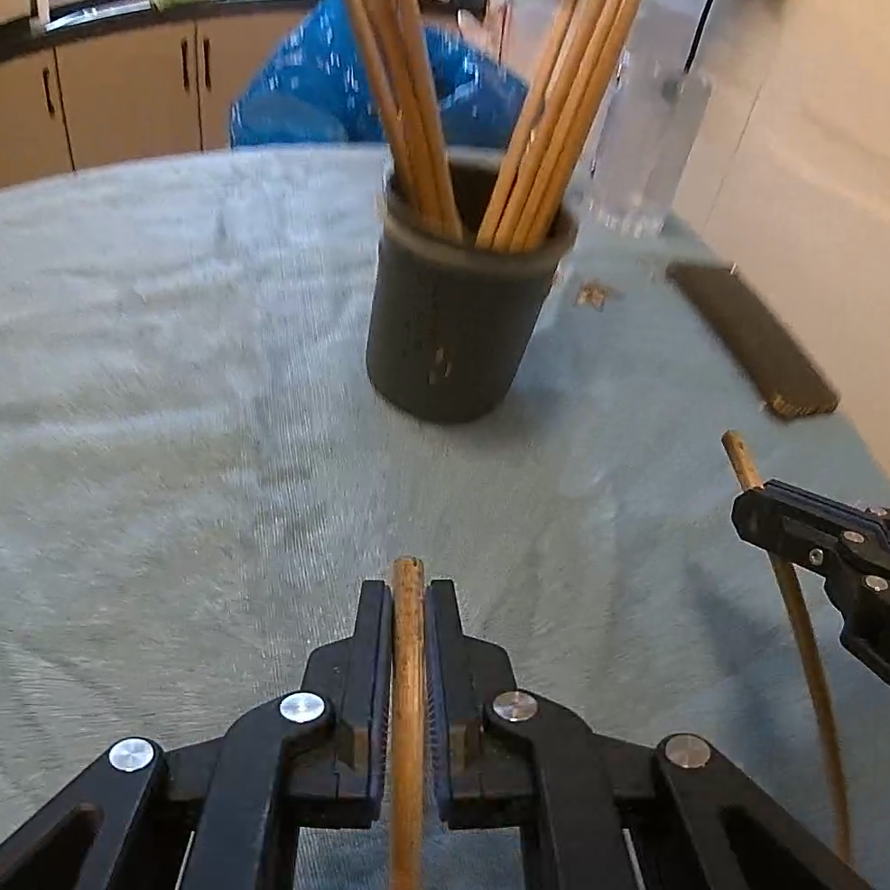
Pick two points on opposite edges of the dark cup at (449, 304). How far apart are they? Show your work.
True span ≈ 6.9 cm
Edges: (375, 290), (535, 321)
Apparent span = sqrt((535 - 375)^2 + (321 - 290)^2) = 163 px
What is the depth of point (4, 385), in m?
0.241
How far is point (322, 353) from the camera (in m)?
0.281
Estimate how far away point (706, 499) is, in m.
0.253
